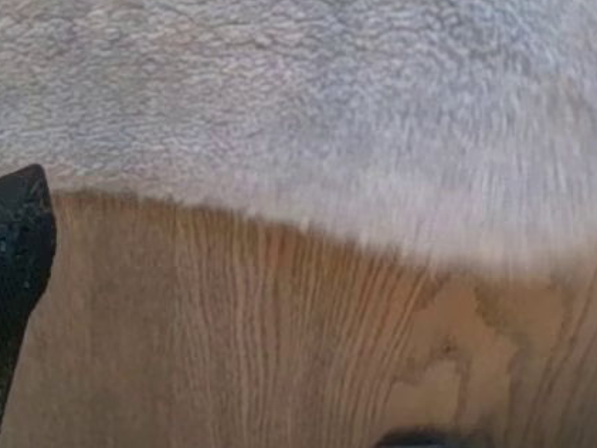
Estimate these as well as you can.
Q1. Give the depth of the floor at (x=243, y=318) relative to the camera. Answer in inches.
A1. Roughly 20.1 inches from the viewpoint.

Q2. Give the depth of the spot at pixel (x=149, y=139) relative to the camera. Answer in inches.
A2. Roughly 15.7 inches from the viewpoint.

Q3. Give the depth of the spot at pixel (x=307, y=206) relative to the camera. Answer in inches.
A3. Roughly 17.4 inches from the viewpoint.

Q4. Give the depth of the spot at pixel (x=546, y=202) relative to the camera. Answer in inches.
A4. Roughly 18.0 inches from the viewpoint.

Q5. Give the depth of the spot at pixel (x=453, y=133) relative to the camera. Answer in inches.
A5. Roughly 16.1 inches from the viewpoint.

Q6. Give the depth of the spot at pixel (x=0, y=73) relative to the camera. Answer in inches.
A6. Roughly 14.5 inches from the viewpoint.

